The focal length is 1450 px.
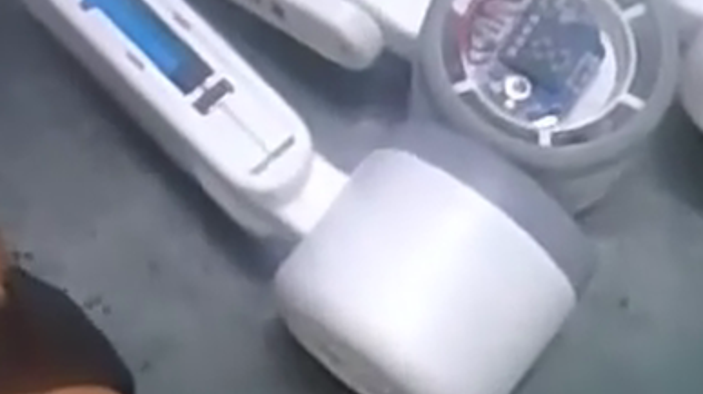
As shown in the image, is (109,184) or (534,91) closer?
(534,91)

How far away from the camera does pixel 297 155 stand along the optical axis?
0.34 metres

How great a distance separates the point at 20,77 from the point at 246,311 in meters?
0.09

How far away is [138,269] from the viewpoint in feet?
1.21

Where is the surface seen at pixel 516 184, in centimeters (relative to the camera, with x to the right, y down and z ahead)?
(3.7, -0.3, 33.0)

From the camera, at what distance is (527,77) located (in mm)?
339

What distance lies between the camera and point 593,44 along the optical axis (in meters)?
0.34

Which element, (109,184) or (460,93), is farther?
(109,184)

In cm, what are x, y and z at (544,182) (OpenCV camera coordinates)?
(4.3, -0.3, 33.2)

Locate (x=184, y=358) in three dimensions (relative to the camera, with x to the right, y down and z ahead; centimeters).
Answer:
(-4.2, 4.1, 36.5)

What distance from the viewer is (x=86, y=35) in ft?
1.14

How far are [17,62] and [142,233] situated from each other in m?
0.06

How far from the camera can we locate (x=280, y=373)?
1.197 feet

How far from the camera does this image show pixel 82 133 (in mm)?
378

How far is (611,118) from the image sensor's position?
0.33 m

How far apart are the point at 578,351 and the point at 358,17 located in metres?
0.10

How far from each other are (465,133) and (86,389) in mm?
105

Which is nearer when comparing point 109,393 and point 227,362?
point 109,393

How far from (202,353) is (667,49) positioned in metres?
0.13

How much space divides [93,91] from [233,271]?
0.196ft

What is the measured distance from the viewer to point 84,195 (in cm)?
37.2

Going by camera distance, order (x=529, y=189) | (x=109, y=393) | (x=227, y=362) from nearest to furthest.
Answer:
(x=109, y=393), (x=529, y=189), (x=227, y=362)

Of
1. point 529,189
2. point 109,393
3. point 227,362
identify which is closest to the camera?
point 109,393
